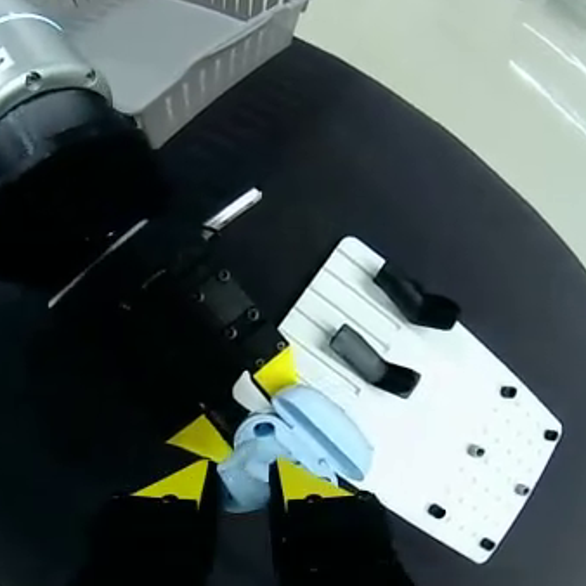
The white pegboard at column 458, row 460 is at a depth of 0.259 metres.
